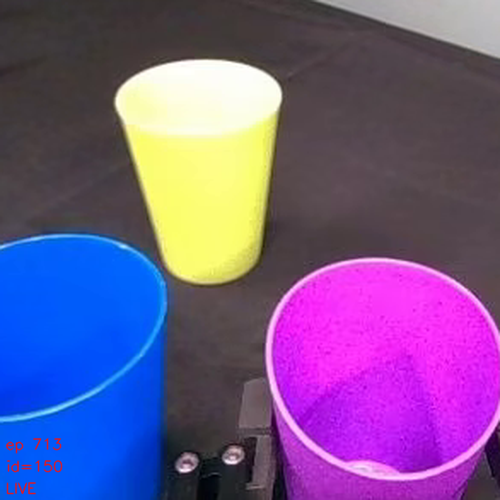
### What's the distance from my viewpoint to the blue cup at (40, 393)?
21.2 centimeters

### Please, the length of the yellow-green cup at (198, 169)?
9.6 centimeters

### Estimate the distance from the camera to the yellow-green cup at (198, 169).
25.0 centimeters

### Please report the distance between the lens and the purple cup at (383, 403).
19.7 centimeters

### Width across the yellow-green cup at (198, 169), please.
5.4 centimeters

